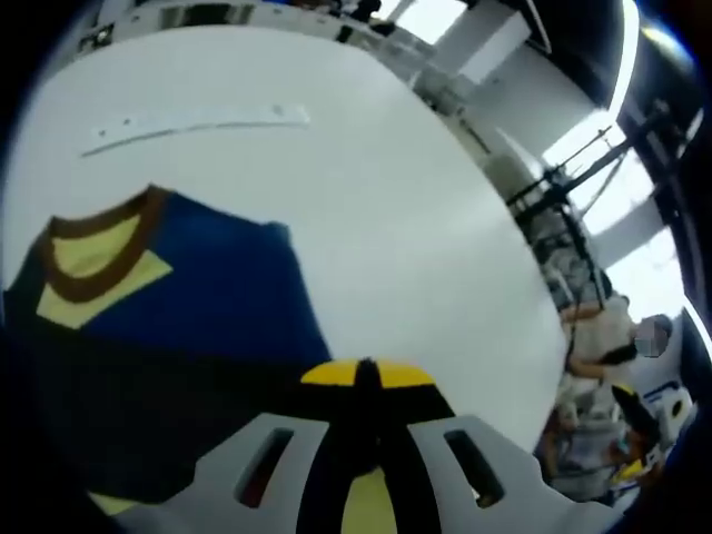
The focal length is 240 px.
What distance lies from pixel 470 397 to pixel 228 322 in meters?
0.23

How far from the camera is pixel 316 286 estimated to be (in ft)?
0.56

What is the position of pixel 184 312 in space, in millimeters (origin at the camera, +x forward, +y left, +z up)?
(110, 110, -31)

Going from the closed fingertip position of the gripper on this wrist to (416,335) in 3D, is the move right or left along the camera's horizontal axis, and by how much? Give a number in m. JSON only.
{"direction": "right", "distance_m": 0.048}

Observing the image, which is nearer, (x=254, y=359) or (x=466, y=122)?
(x=254, y=359)

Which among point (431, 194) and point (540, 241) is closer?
point (431, 194)

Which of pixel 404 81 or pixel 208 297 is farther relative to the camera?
pixel 404 81

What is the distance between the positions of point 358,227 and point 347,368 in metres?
0.15

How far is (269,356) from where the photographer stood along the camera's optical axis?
12.7 centimetres

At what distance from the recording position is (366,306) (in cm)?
18.6

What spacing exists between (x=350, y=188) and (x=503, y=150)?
1965 mm

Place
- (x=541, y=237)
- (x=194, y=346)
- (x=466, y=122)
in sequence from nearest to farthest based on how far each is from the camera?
1. (x=194, y=346)
2. (x=541, y=237)
3. (x=466, y=122)

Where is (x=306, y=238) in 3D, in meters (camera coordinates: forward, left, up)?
(0.185, 0.047, 0.018)

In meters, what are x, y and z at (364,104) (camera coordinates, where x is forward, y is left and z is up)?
(0.361, 0.001, 0.283)

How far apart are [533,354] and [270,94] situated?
562mm

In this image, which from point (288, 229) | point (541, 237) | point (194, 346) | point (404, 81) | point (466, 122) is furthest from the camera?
point (466, 122)

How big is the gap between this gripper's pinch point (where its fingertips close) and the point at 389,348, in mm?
62

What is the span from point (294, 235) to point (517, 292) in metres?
0.36

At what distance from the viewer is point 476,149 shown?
3.50 m

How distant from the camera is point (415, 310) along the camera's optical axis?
208 millimetres

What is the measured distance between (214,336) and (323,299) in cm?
8.2

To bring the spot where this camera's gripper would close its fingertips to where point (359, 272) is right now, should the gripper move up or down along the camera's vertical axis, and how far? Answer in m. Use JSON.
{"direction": "up", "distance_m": 0.041}

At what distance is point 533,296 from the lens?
0.37 m

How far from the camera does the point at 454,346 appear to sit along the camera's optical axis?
0.21 m

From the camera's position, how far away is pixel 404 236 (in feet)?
0.80

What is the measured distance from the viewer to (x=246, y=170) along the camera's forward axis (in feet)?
0.60

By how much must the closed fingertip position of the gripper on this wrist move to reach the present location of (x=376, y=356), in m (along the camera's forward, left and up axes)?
(0.046, -0.011, -0.022)
